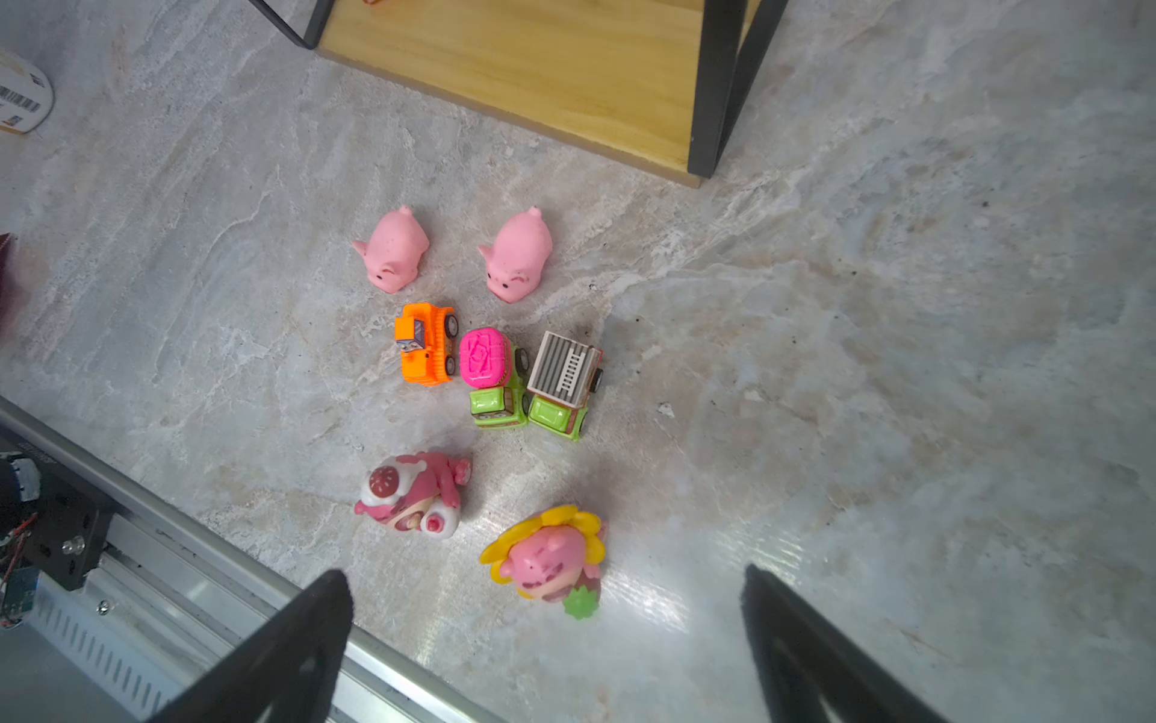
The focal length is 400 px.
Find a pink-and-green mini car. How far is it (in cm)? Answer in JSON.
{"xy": [491, 375], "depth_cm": 20.8}
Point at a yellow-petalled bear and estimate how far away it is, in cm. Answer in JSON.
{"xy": [550, 561], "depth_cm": 17.1}
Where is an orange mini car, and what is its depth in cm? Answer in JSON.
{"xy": [426, 342], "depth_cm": 23.0}
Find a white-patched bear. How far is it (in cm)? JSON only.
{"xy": [413, 494], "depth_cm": 19.7}
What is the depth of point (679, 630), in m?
0.20
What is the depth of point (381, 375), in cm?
26.3
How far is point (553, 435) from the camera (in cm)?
23.0
